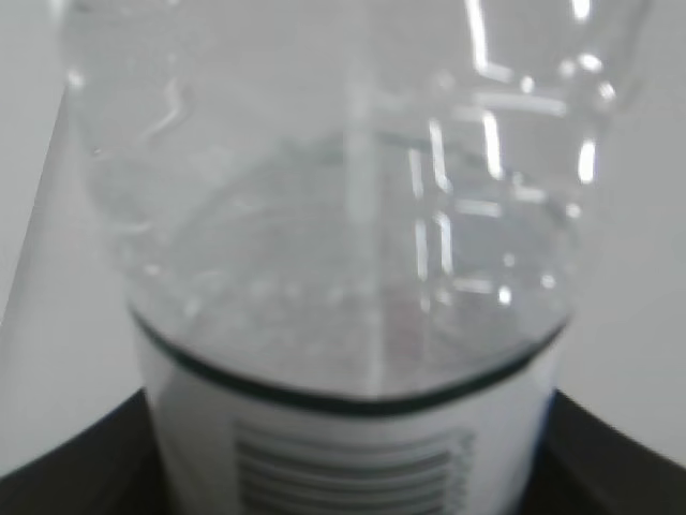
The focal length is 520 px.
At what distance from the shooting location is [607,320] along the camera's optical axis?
297mm

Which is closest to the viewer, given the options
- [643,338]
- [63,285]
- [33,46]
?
[643,338]

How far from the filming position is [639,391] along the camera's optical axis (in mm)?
274

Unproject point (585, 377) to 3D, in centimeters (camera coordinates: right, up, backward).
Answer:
(12.9, -7.4, -28.4)

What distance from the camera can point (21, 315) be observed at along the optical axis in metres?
0.361

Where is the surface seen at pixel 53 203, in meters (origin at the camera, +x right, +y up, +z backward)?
(-0.223, 0.027, -0.405)

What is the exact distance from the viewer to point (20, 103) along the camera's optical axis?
0.436 m

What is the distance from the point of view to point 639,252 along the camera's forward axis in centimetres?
31.5

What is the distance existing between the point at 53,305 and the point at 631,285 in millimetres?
369

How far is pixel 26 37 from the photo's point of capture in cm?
45.3

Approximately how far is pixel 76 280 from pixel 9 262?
0.055m

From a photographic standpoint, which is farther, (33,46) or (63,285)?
(33,46)

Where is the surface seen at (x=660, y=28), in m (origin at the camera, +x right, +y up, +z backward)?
(0.236, 0.157, -0.396)

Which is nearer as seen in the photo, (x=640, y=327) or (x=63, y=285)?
(x=640, y=327)

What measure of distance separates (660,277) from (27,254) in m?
0.418

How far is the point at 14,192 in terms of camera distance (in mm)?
407

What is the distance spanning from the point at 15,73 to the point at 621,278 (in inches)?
19.08

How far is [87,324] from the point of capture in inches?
13.99

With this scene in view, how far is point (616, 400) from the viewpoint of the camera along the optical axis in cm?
27.6

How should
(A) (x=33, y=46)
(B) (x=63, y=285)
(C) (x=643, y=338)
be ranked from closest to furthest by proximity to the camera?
(C) (x=643, y=338)
(B) (x=63, y=285)
(A) (x=33, y=46)

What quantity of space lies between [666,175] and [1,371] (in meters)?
0.446

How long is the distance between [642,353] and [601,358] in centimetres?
2.0
